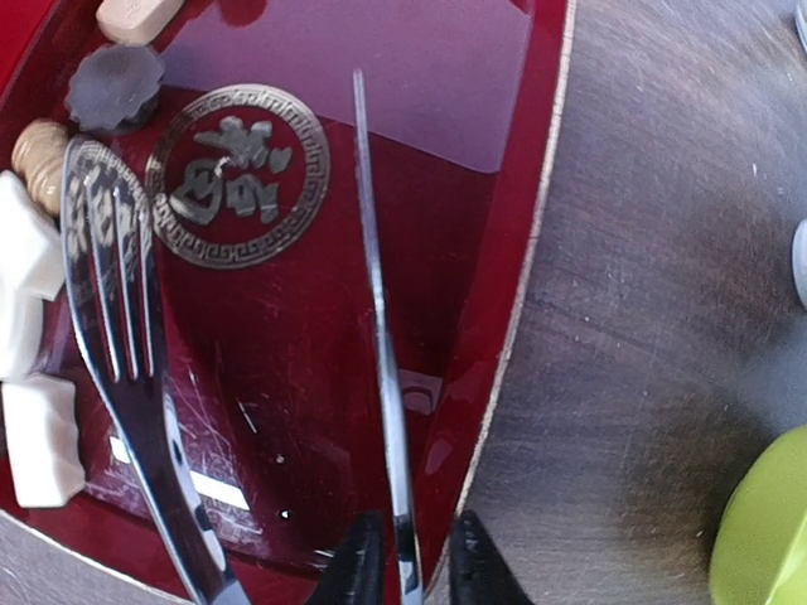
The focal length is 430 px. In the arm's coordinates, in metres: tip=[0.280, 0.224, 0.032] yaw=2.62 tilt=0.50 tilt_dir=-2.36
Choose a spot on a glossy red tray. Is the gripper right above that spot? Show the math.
Glossy red tray: at (272, 364)
Spot straight below the gripper: (408, 504)
Error right in the image ≈ -0.036 m
Error up in the image ≈ 0.038 m
Image right, in the arm's axes = (cos(yaw), sin(yaw)) = (cos(2.62), sin(2.62)) = (-0.867, 0.498)
Image up, in the arm's axes = (-sin(yaw), cos(yaw)) = (-0.498, -0.867)
Move = error right · image right + error up · image up = -0.036 · (-0.867, 0.498) + 0.038 · (-0.498, -0.867) = (0.012, -0.051) m
Target = tip + move = (0.280, 0.224) + (0.012, -0.051) = (0.292, 0.173) m
Length of the move = √(0.012² + (-0.051)²) = 0.052 m
Lined up (within 0.02 m)? 0.052 ≥ 0.02, so no
